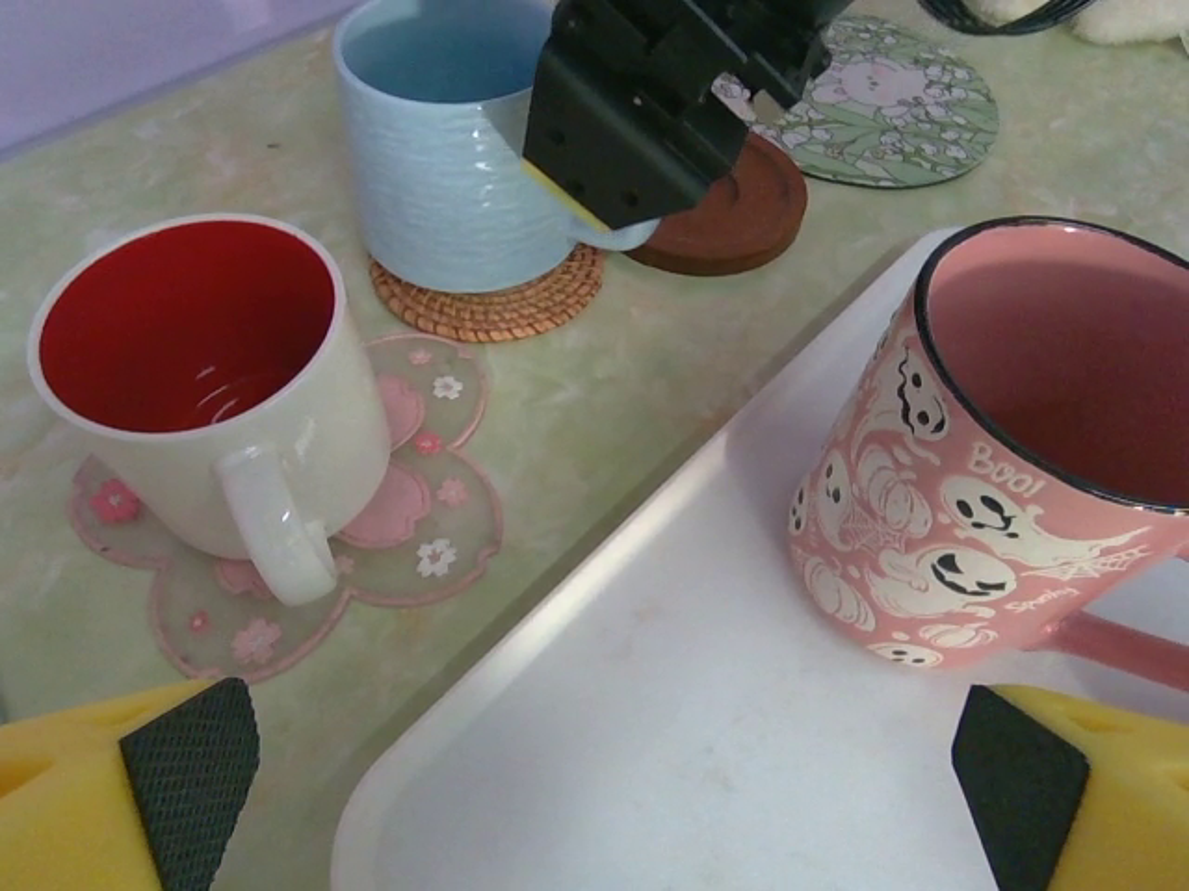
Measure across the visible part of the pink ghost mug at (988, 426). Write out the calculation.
True size ≈ 12.1 cm
Edges: (988, 221), (988, 650)
Size in the image = 650 - 221 = 429 px
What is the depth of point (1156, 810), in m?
0.062
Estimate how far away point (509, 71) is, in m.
0.307
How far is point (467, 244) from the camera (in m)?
0.290
